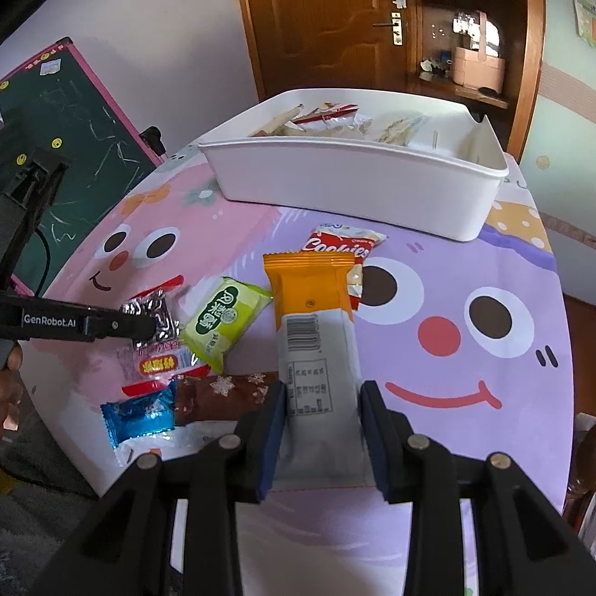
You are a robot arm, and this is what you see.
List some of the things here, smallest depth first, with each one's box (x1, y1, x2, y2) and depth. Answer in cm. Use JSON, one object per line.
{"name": "red and clear snack packet", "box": [117, 276, 210, 397], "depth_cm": 18.1}
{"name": "green snack packet", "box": [179, 277, 272, 374], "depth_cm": 19.6}
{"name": "white plastic bin", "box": [197, 88, 508, 241], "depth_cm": 19.7}
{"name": "red and clear snack packet", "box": [301, 224, 386, 310], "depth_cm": 23.4}
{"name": "red and clear snack packet", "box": [291, 103, 359, 131], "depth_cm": 30.9}

